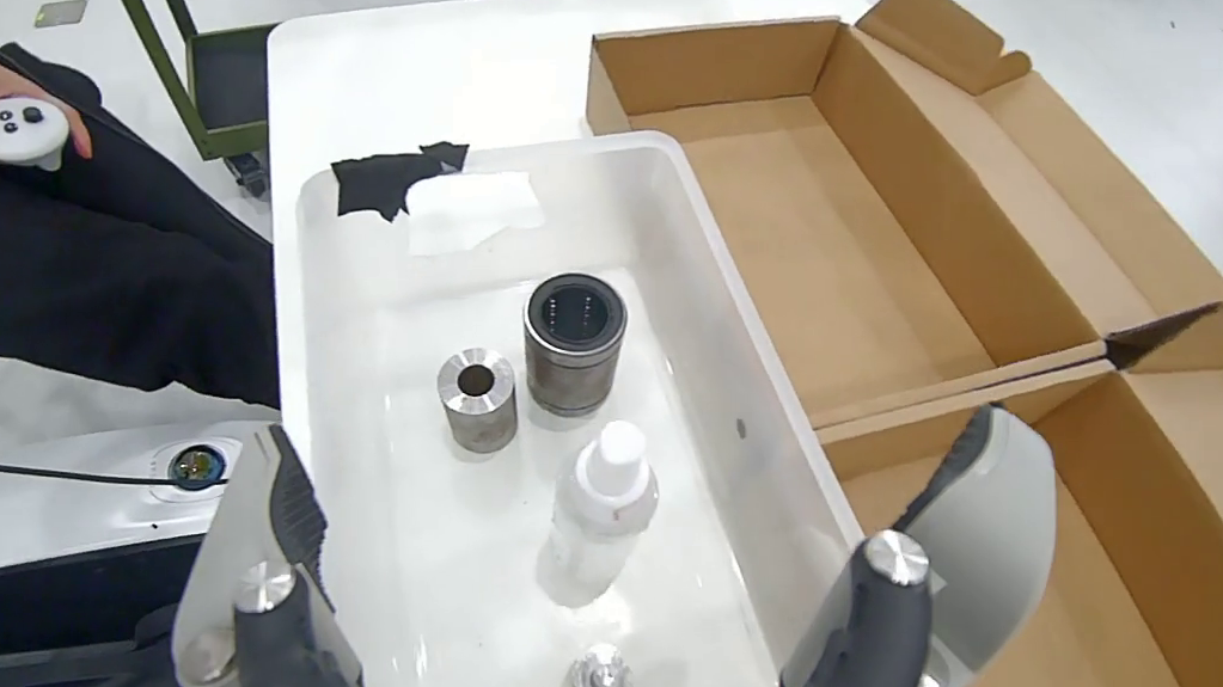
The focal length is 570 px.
If the image is covered over from the top downward, is the white bottle near (603,509) hidden before the dark bearing near (572,345)?
=> no
Cutting away the image from the top down, is the white bottle near (603,509) gone before the small metal fitting near (597,680)?
=> yes
A laser rangefinder at the camera fires one pulse that strikes both the white bottle near (603,509) and the grey bushing near (476,396). Does the reflection off the white bottle near (603,509) come back earlier?
=> yes
If the photo were rotated 90 degrees clockwise, which would be further right: the small metal fitting near (597,680) or the grey bushing near (476,396)?
=> the grey bushing
